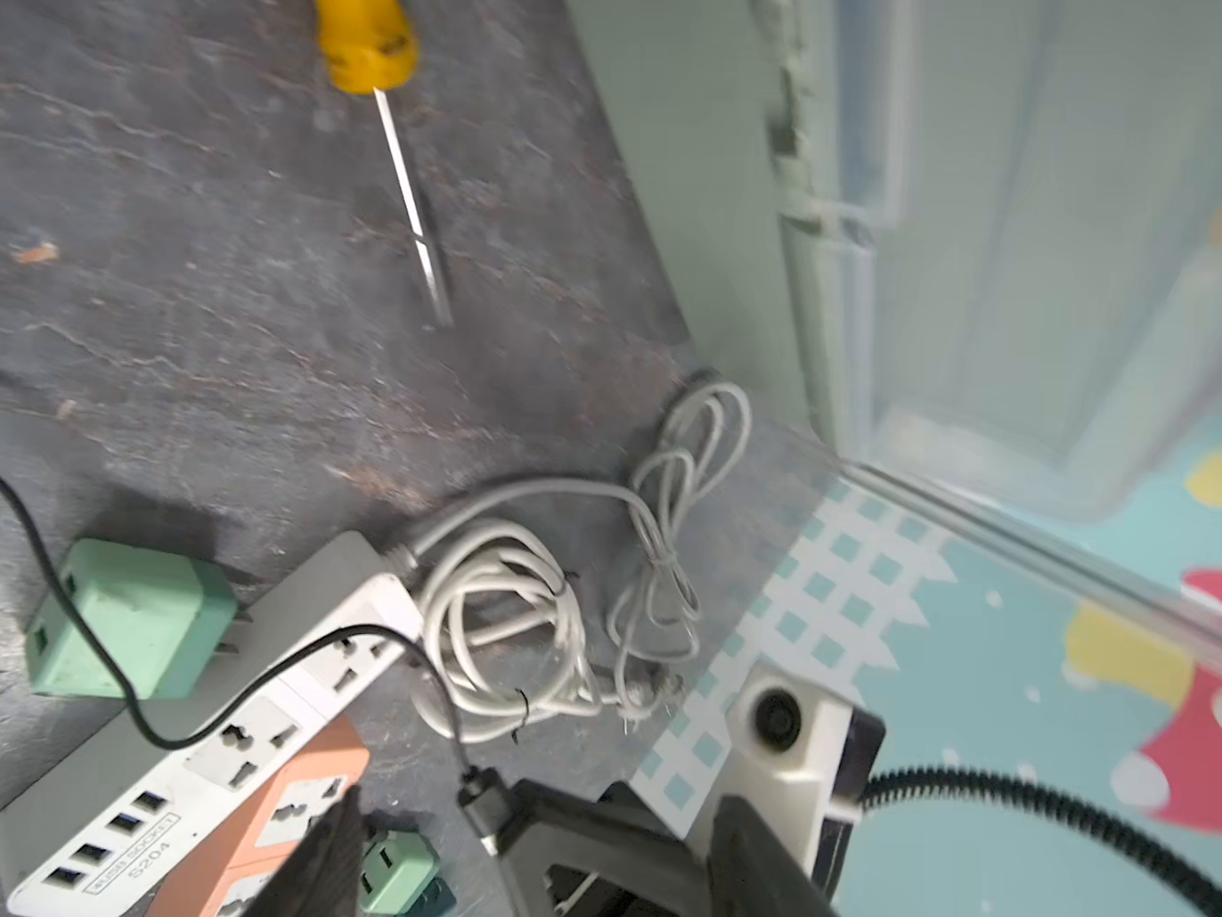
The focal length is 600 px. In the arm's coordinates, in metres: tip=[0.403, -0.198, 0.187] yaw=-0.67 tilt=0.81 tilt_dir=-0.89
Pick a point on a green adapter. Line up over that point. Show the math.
Green adapter: pixel (122, 634)
Going straight down, the gripper lands at: (155, 446)
Gap right in the image ~ -0.031 m
Gap up in the image ~ -0.040 m
Image right, in the arm's axes = (cos(yaw), sin(yaw)) = (cos(-0.67), sin(-0.67)) = (0.784, -0.621)
Image up, in the arm's axes = (-sin(yaw), cos(yaw)) = (0.621, 0.784)
Move = gap right * image right + gap up * image up = -0.031 * (0.784, -0.621) + (-0.040) * (0.621, 0.784) = (-0.049, -0.012) m
Goal = tip + move = (0.403, -0.198) + (-0.049, -0.012) = (0.354, -0.210) m
Distance to move = sqrt((-0.049)**2 + (-0.012)**2) = 0.050 m
Lined up before the move (within 0.02 m)? 0.050 >= 0.02, so no
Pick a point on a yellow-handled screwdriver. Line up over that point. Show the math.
Yellow-handled screwdriver: pixel (367, 33)
Going straight down, the gripper lands at: (155, 446)
Gap right in the image ~ 0.075 m
Gap up in the image ~ 0.099 m
Image right, in the arm's axes = (cos(yaw), sin(yaw)) = (cos(-0.67), sin(-0.67)) = (0.784, -0.621)
Image up, in the arm's axes = (-sin(yaw), cos(yaw)) = (0.621, 0.784)
Move = gap right * image right + gap up * image up = 0.075 * (0.784, -0.621) + 0.099 * (0.621, 0.784) = (0.120, 0.031) m
Goal = tip + move = (0.403, -0.198) + (0.120, 0.031) = (0.523, -0.167) m
Distance to move = sqrt(0.120**2 + 0.031**2) = 0.124 m
Lined up before the move (within 0.02 m)? 0.124 >= 0.02, so no
